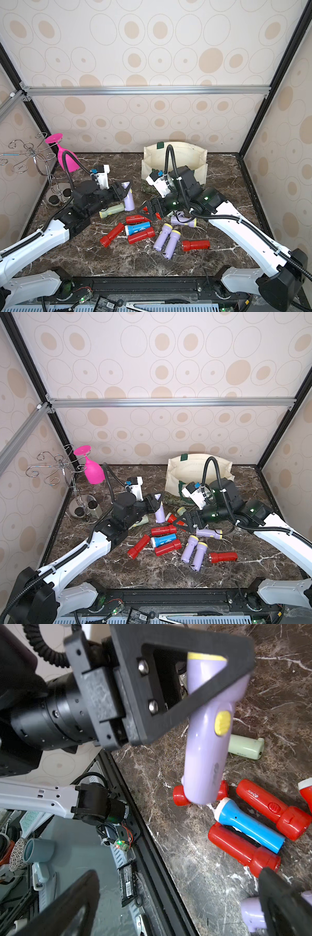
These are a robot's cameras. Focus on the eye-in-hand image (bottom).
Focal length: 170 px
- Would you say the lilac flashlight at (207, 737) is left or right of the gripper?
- Right.
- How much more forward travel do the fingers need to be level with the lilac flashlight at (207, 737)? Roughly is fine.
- 7 centimetres.
